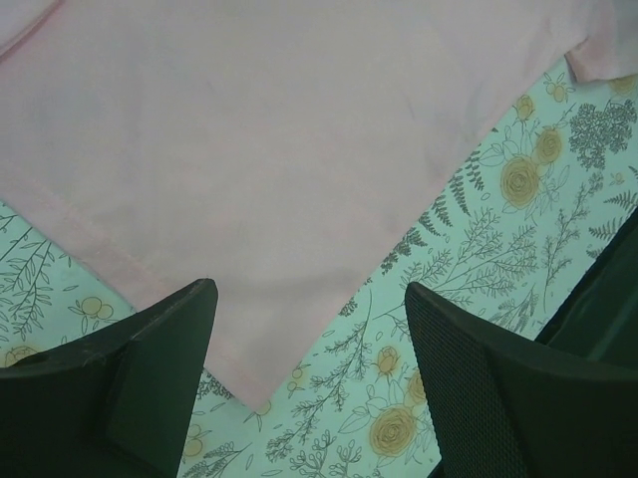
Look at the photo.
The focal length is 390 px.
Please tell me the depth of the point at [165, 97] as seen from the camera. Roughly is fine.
21 cm

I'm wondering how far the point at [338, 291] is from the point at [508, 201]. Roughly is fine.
16 cm

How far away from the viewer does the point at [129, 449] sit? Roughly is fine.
8 cm

